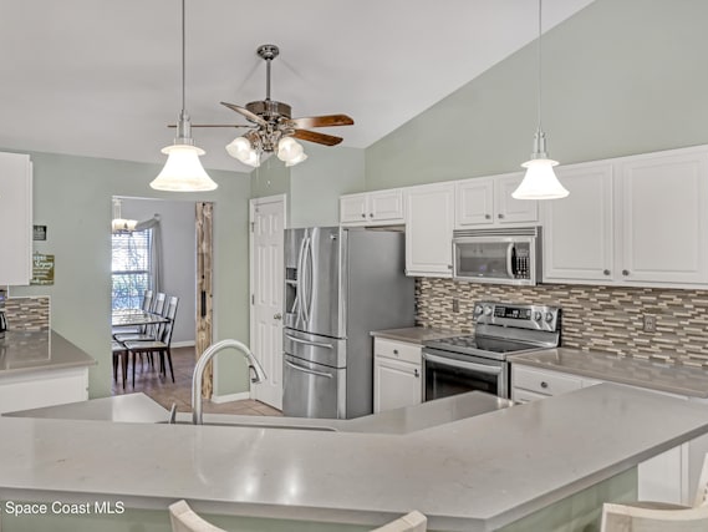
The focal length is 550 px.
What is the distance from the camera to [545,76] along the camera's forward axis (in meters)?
3.71

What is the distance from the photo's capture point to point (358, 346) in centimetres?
421

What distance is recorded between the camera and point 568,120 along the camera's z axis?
3592 mm

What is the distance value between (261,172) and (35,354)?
2736 mm

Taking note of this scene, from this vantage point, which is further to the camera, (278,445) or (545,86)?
(545,86)

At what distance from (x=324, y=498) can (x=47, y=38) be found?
3031 mm

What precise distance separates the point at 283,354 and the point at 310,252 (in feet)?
3.51

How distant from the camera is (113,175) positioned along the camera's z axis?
4747 mm

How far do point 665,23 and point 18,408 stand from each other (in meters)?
4.07

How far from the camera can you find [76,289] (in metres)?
4.57

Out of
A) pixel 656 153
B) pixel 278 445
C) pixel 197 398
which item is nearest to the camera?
pixel 278 445

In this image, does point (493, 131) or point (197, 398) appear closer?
point (197, 398)

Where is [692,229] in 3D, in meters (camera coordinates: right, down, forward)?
(1.68, -0.18, 2.73)

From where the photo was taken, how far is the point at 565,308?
3599 mm

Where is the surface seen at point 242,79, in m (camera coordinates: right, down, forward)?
(-0.75, -1.25, 3.66)

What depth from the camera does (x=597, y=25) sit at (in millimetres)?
3420

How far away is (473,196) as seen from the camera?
3.85 meters

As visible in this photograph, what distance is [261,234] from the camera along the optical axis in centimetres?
529

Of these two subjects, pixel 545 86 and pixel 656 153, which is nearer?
pixel 656 153

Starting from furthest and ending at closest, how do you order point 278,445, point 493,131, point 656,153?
point 493,131
point 656,153
point 278,445

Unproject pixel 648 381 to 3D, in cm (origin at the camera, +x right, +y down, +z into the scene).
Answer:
(142, 56, 264)

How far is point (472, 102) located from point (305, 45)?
4.78 ft

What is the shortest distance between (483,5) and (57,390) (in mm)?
3235
